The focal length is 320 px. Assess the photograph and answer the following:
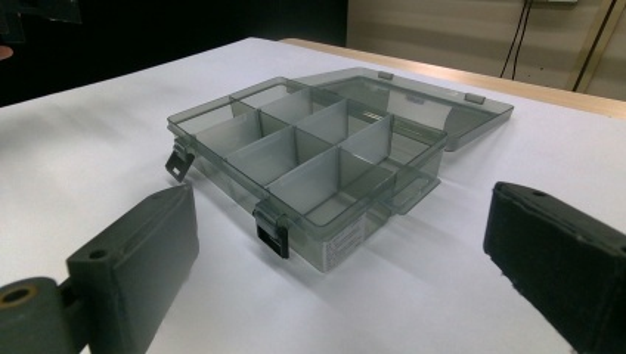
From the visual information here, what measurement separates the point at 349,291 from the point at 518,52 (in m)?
1.470

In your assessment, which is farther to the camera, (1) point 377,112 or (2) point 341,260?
(1) point 377,112

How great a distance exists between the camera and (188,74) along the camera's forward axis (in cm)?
50.1

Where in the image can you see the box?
(306, 157)

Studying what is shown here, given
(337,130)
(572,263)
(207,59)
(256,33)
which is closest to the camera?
(572,263)

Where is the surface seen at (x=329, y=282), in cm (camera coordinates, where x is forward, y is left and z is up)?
(18.3, -1.0, -6.1)

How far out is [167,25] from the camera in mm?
828

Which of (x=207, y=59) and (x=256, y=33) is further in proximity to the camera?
(x=256, y=33)

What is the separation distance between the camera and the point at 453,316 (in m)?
0.162

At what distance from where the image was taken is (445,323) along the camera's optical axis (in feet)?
0.522

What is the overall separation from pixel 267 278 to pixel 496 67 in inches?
59.02

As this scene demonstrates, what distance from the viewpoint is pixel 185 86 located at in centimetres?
45.7

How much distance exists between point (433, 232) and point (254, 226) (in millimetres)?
119

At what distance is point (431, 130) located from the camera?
0.234 m

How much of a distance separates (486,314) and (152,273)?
16.1 centimetres

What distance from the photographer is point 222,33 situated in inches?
37.31

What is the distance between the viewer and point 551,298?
0.065 meters

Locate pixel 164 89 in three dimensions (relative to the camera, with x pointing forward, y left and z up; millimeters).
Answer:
(452, 209, 123)
